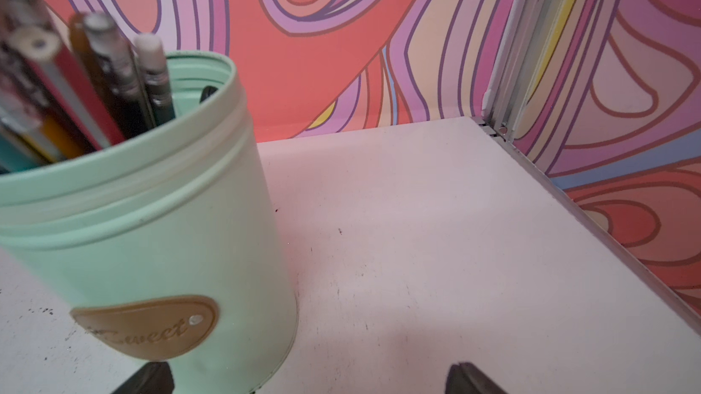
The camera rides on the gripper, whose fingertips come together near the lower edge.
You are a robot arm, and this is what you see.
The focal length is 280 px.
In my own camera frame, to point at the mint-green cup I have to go up.
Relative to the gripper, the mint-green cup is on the left.
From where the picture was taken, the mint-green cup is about 9 centimeters away.
